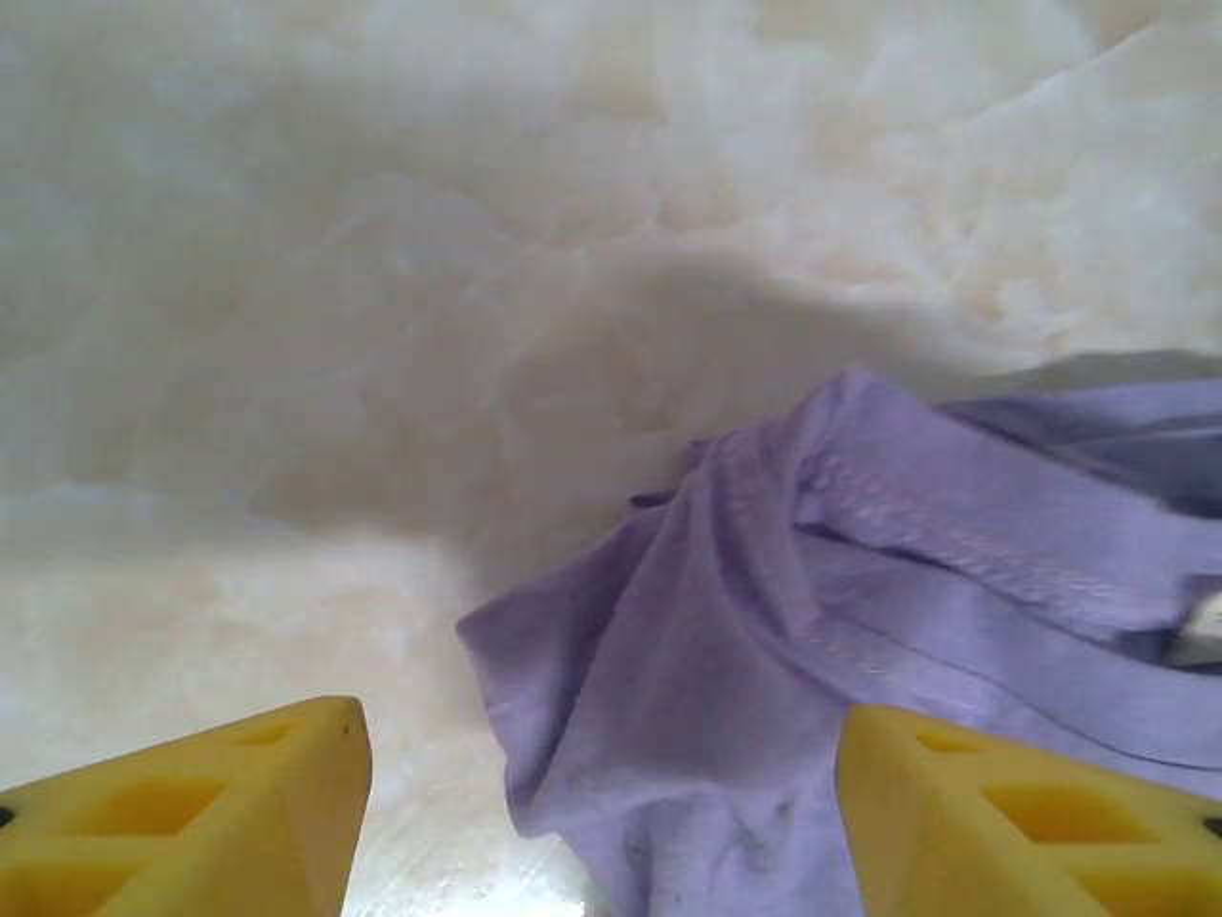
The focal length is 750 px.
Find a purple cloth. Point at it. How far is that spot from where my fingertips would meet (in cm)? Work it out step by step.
Where the fingertips would meet: at (604, 739), depth ≈ 9.4 cm
Purple cloth: at (974, 564), depth ≈ 13.7 cm
Forward = object depth − fingertip depth = 13.7 − 9.4 = 4.3 cm
Right of the fingertips ≈ 6.8 cm
Down from the fingertips ≈ -1.6 cm
Straight-line distance = √(forward² + right² + down²) = √(4.3² + 6.8² + (-1.6)²) = 8.2 cm
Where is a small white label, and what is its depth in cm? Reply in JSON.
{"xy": [1198, 644], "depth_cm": 13.9}
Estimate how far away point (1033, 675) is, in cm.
13.6
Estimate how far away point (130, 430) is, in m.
0.144
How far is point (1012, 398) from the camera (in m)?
0.169
